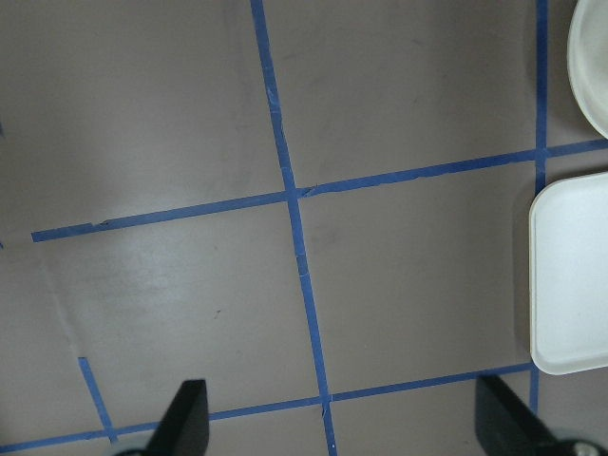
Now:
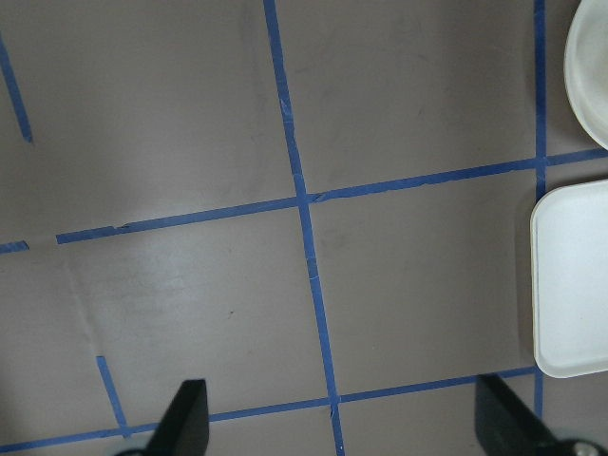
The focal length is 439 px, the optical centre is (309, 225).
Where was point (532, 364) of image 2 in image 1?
[528, 361]
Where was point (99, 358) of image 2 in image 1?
[81, 359]
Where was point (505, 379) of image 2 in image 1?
[502, 377]
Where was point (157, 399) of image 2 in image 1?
[143, 400]
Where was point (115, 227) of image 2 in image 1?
[94, 224]
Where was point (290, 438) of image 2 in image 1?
[281, 437]
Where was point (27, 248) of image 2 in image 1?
[1, 247]
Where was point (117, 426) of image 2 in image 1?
[102, 427]
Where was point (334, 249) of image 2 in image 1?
[325, 245]
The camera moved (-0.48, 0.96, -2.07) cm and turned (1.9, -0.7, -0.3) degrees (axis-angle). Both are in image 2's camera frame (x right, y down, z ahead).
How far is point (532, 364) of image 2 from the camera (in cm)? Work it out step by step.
Match in image 1: (528, 361)
Lens distortion: small
With the camera's turn undone = (528, 361) rotated by (-1.9, 0.7, 0.3) degrees = (536, 379)
Disparity in y = 379 - 364 = 15 px
Pixels from centre = 379 - 225 = 154 px
Depth = (focal length * move down - pixels from centre * move ahead) / disparity = (439 * 0.96 - 154 * (-2.07)) / 15 = (421.44 - (-318.78)) / 15 = 740.22 / 15 = 49.3 cm
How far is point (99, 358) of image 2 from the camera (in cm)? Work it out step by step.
Match in image 1: (81, 359)
Lens distortion: small
With the camera's turn undone = (81, 359) rotated by (-1.9, 0.7, 0.3) degrees = (85, 373)
Disparity in y = 373 - 358 = 15 px
Pixels from centre = 373 - 225 = 148 px
Depth = (focal length * move down - pixels from centre * move ahead) / disparity = (439 * 0.96 - 148 * (-2.07)) / 15 = (421.44 - (-306.36)) / 15 = 727.8 / 15 = 48.5 cm
